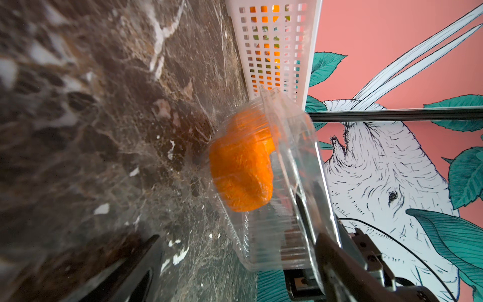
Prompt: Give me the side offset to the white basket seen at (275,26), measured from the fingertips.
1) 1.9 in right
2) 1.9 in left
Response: 1

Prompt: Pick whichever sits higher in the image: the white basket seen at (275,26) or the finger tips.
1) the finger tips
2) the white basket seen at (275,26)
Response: 2

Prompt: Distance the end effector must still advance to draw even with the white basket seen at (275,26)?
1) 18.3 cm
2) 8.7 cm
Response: 1

